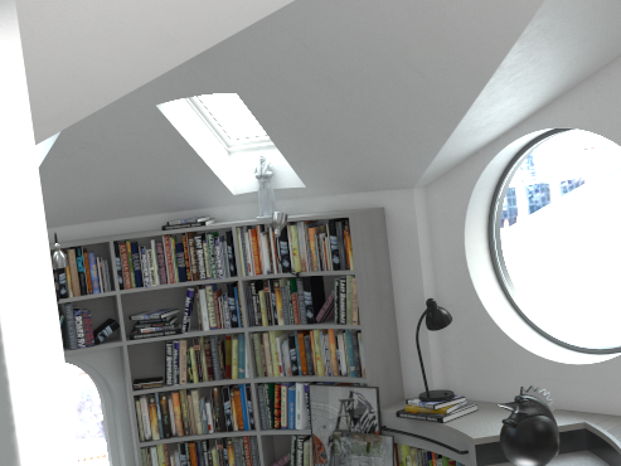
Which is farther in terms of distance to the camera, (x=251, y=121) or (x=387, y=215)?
(x=251, y=121)

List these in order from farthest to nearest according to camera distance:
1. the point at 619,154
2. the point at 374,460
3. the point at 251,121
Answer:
the point at 619,154 → the point at 251,121 → the point at 374,460

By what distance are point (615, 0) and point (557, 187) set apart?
32.4 meters

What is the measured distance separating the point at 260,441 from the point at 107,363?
1.31 meters

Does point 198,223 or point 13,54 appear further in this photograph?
point 198,223

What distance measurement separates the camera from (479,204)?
760 cm

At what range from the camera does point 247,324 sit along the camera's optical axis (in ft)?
26.6

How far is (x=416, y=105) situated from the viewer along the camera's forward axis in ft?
21.3

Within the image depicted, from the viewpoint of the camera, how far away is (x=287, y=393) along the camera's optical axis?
8102 mm

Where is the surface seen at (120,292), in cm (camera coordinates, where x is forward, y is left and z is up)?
(806, 139, -44)

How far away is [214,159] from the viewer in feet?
26.2

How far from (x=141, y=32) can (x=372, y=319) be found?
167 inches

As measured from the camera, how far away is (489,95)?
626 centimetres

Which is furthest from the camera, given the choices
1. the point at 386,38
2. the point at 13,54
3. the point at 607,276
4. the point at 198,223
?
the point at 607,276

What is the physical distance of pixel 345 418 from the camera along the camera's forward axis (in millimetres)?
7791

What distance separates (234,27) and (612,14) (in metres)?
2.51

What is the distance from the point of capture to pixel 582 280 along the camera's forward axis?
2664 cm

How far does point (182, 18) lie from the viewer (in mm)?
3817

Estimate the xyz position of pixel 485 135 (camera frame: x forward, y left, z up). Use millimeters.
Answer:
(7073, -1076, 602)

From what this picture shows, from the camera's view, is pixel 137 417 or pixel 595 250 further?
pixel 595 250

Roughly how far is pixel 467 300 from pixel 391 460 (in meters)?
1.19

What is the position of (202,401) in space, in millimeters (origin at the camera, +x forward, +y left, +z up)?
(8203, 802, -1247)

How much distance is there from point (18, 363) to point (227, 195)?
18.8 ft
